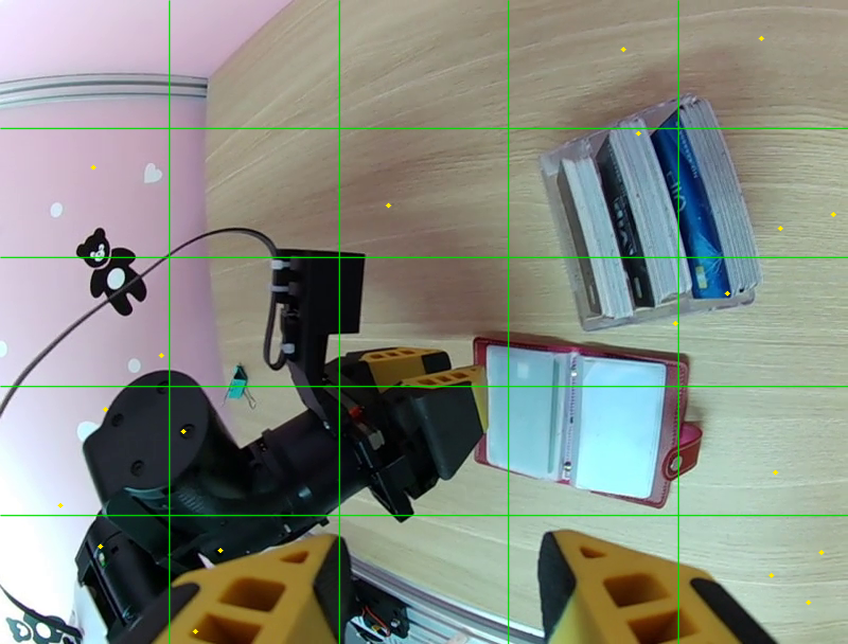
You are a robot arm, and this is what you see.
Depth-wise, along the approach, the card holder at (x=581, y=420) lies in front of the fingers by 7 in.
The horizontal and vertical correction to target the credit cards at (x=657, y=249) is 4 in right and 1 in up.
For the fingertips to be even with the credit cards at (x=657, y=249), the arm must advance 5 in.
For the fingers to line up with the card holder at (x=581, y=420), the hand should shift 4 in right.
